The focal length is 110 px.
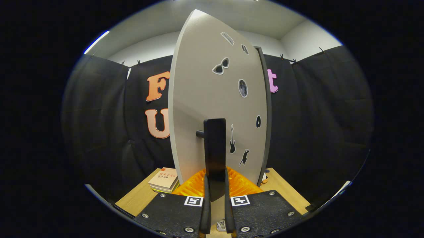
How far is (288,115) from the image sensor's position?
82.3cm

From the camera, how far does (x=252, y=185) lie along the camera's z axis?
84 millimetres

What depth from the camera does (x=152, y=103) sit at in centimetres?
83.1

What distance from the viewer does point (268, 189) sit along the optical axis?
1.640 ft

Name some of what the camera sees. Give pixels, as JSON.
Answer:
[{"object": "cabinet door", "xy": [212, 99]}, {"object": "worktop", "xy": [139, 198]}, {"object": "door handle", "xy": [214, 149]}]

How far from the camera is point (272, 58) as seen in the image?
2.637 ft

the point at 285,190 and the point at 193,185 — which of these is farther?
the point at 285,190

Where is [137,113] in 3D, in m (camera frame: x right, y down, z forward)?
(-0.751, -0.109, 0.846)

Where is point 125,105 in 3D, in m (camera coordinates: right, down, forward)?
(-0.911, -0.208, 0.814)

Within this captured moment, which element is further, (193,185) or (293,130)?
(293,130)

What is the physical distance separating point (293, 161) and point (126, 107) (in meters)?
1.798

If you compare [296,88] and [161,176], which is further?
[296,88]

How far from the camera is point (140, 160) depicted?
834 mm

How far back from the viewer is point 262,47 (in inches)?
33.05

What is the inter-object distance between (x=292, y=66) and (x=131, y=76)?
69.26 inches

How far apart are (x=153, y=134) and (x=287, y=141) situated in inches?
47.84

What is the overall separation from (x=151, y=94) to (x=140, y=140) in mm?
502

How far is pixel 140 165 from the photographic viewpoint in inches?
32.59
